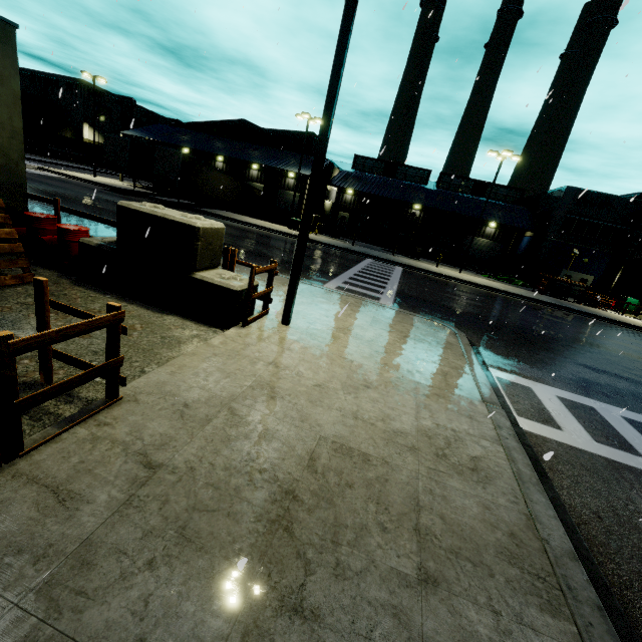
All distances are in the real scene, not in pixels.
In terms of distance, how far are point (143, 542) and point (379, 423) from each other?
3046 millimetres

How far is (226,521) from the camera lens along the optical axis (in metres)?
2.73

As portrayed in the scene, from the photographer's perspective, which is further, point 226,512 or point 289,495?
point 289,495

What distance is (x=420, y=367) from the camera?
6.78 meters

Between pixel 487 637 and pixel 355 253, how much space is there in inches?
991

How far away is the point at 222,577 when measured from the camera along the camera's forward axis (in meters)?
2.33

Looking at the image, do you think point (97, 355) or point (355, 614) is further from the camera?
point (97, 355)

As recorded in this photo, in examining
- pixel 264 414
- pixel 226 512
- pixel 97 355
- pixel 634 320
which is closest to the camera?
pixel 226 512

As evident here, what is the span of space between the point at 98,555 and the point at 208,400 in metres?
1.98

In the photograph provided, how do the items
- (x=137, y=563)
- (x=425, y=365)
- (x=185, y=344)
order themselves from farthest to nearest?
(x=425, y=365) > (x=185, y=344) > (x=137, y=563)

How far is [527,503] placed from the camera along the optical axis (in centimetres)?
373

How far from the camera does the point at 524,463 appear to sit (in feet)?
14.5

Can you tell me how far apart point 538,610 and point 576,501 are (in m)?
2.45

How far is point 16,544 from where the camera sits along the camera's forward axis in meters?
2.24

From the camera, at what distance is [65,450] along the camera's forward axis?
3.01 m

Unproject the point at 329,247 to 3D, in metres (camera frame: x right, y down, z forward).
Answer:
(0.70, -6.03, 26.27)

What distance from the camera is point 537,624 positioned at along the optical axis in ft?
8.29

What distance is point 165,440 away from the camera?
11.1 ft

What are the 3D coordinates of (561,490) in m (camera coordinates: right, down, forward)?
(3.39, 2.38, 4.53)

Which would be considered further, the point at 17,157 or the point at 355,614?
the point at 17,157

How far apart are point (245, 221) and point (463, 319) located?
2147cm

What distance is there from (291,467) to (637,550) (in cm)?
426

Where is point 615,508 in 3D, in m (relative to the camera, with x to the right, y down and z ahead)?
(4.07, 2.58, 4.43)
